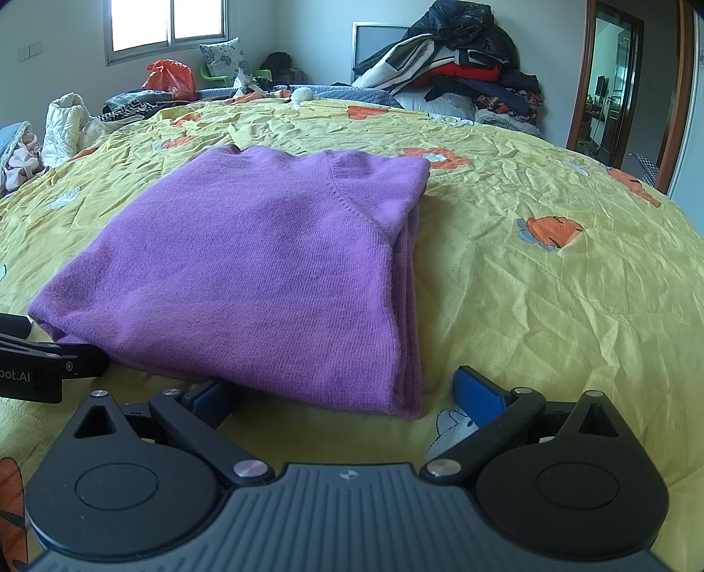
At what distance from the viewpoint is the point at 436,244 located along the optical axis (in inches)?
9.21

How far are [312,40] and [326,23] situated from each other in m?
0.221

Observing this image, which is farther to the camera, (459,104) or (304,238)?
(459,104)

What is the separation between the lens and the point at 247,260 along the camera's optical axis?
17.9cm

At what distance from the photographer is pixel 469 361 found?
153mm

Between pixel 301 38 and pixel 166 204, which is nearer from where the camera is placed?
pixel 166 204

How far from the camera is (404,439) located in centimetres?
12.4

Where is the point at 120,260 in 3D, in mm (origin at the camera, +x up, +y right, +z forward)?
(22, -151, 178)

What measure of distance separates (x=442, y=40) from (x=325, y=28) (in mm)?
1349

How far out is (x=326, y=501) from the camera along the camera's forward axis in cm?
4.8

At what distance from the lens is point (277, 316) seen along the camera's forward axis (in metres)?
0.152

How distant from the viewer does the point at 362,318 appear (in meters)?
0.147

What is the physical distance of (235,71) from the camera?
2047 millimetres

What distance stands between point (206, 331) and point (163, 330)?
0.024m

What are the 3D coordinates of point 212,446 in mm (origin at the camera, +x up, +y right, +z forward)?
(-34, -30, 62)

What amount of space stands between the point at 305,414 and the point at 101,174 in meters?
0.537

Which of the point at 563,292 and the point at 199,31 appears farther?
the point at 199,31

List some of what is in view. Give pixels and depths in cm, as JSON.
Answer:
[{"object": "yellow floral bedspread", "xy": [550, 299], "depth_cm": 18.7}, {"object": "folded purple sweater", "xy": [264, 269], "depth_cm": 17.4}]
